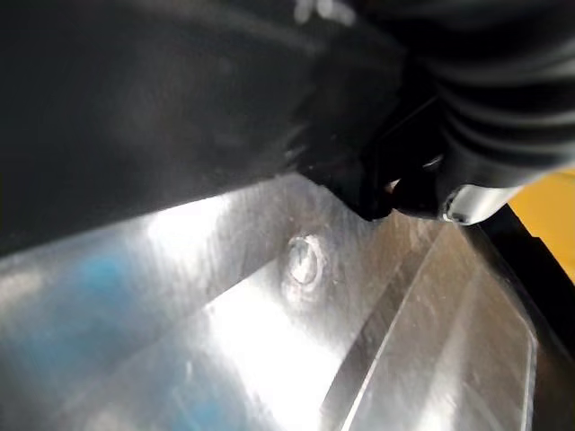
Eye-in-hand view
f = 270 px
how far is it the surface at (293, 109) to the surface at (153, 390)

6.3cm

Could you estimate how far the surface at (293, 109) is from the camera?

6.1cm

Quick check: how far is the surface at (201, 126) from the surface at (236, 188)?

2.4cm

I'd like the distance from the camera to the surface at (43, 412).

4.3cm

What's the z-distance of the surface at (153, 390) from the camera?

5.1cm

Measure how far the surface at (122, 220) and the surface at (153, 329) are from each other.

2.3cm

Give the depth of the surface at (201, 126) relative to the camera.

5.3cm

